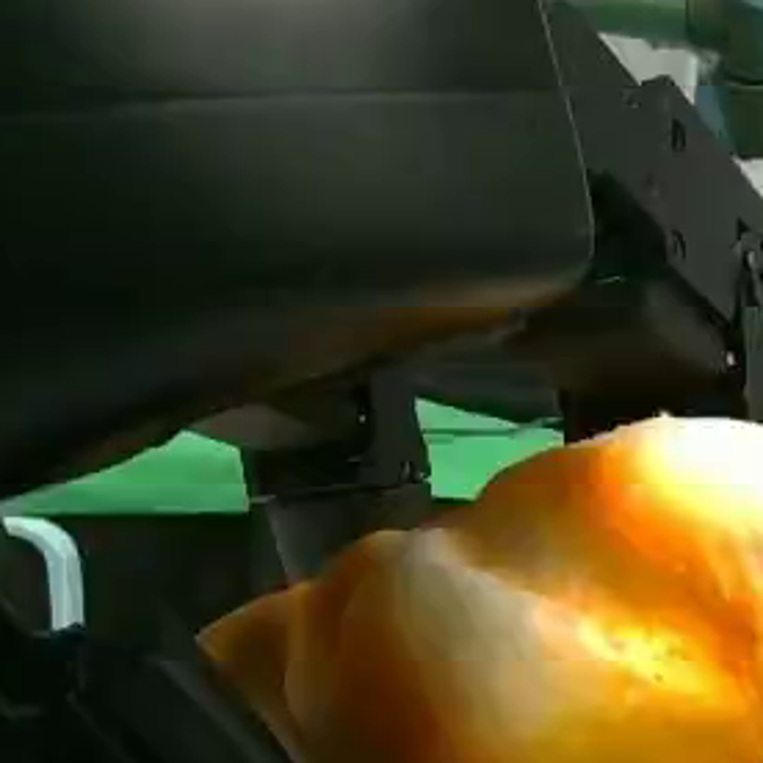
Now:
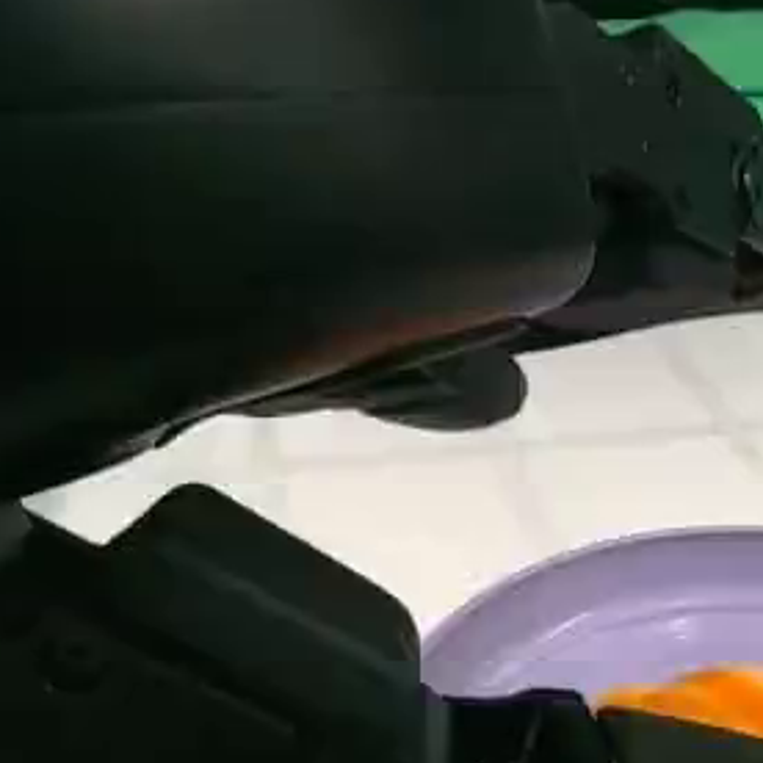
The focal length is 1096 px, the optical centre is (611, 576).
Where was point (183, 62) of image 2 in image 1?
on the gripper
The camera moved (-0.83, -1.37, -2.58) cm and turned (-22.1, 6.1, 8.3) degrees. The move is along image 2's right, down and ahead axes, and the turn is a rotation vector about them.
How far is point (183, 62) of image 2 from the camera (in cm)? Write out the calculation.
Same point in image 1: it moves with the camera, so can't triangulate
Depth ≈ 6.0 cm
